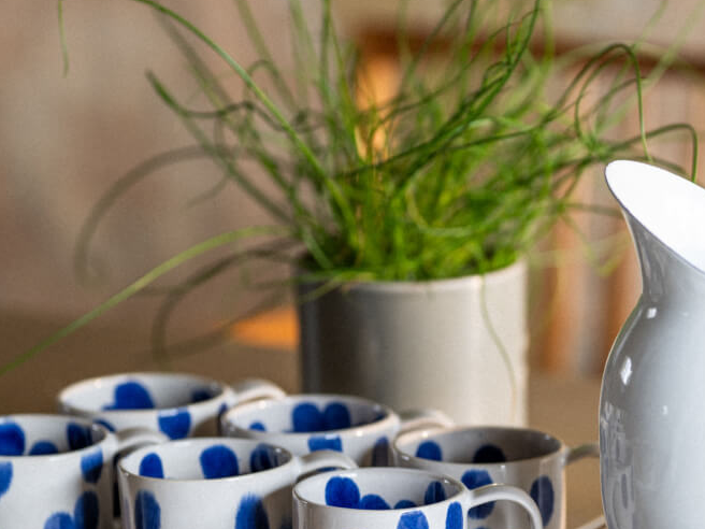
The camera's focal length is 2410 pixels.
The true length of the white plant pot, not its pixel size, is 0.12 metres.
